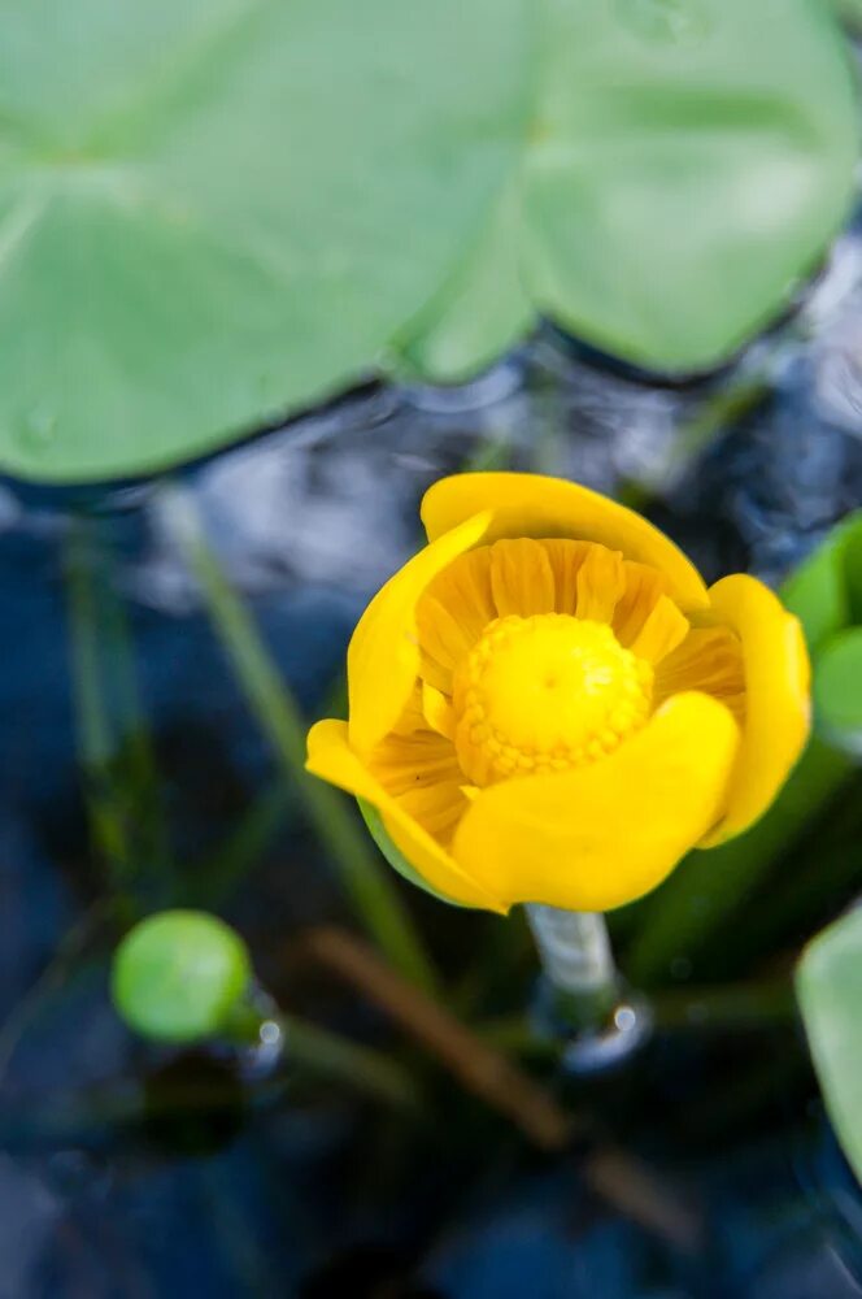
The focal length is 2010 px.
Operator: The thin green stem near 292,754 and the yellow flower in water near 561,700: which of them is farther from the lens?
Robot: It would be the thin green stem.
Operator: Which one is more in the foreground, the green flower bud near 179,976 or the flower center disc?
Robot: the flower center disc
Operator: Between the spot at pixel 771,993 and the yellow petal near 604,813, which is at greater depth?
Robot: Probably the spot at pixel 771,993.
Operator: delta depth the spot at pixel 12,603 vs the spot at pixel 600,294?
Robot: Roughly 2 inches farther from the camera.
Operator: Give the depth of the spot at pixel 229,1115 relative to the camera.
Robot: The depth is 11 inches.
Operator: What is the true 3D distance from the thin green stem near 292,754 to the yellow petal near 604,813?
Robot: Roughly 4 inches in a straight line.
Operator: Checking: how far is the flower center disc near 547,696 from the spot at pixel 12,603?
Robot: approx 6 inches
